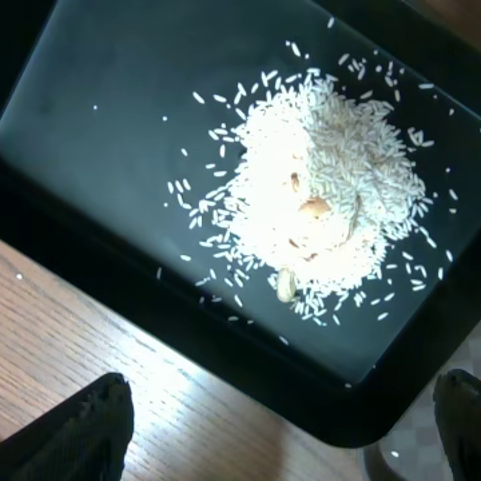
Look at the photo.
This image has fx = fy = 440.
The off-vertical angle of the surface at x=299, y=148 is 73°.
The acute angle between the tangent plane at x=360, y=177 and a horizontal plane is 21°.
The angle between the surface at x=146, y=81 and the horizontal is 1°.
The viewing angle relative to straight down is 14°.
